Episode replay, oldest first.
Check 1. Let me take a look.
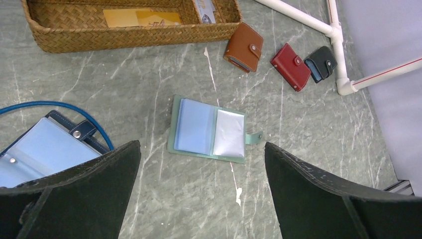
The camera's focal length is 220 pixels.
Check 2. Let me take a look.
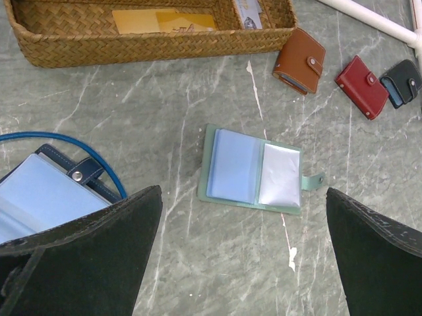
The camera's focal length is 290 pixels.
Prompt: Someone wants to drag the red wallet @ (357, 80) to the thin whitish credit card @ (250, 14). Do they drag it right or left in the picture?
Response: left

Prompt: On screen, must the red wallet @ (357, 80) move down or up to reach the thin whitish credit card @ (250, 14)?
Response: up

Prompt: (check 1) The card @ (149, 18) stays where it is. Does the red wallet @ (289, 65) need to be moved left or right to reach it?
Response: left

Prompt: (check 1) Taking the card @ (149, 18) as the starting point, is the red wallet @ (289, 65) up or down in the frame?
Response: down

